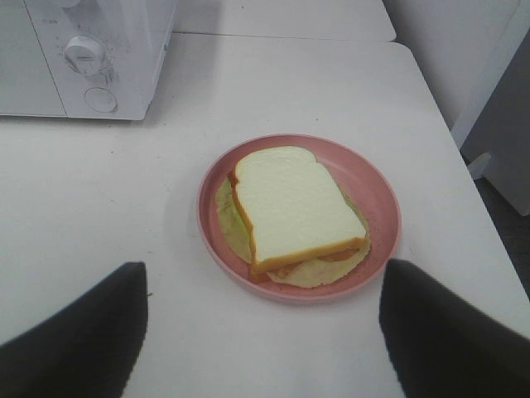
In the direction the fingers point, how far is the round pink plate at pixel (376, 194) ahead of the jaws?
31 centimeters

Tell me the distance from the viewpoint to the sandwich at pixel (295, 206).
39 centimeters

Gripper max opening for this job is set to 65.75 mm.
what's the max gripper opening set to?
65.75 mm

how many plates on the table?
There is one plate.

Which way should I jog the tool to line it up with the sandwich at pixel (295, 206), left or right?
Right

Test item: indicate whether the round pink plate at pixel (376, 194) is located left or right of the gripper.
Right

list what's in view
sandwich, pink plate, white table, grey box-like object with a knob, dark gripper fingers

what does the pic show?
A sandwich on a pink plate sits on a white surface, with dark gripper tips at the bottom and a grey object with a round knob at the top left.

